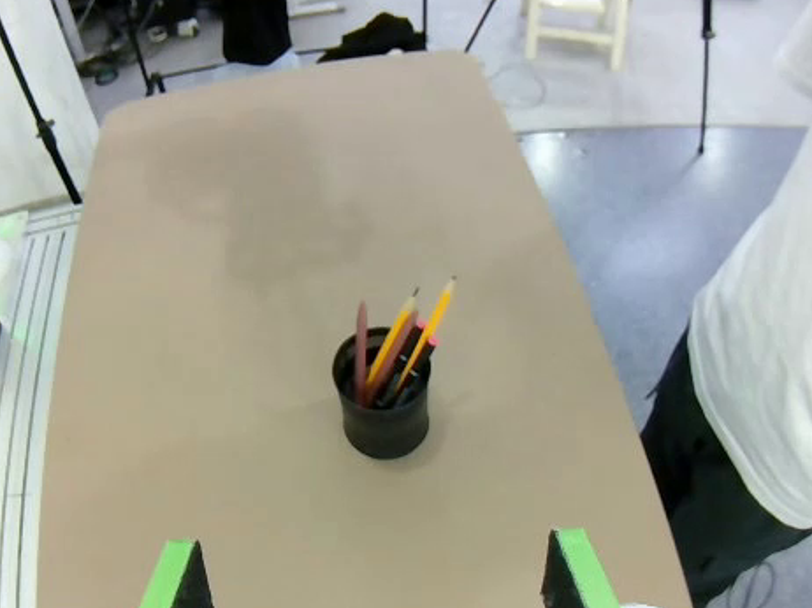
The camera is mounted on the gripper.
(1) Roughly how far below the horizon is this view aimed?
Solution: 53 degrees
